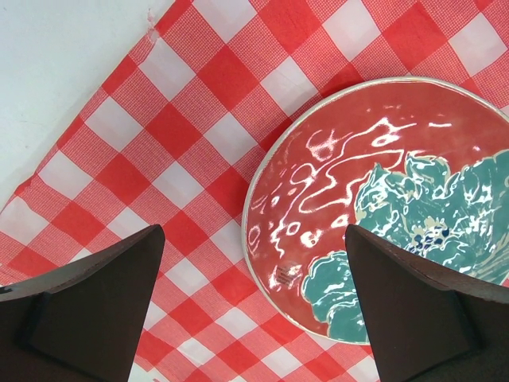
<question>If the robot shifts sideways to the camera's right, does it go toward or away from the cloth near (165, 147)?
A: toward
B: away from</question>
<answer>B</answer>
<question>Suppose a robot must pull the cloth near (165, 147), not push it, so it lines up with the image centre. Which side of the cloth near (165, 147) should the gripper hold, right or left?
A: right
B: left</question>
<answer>A</answer>
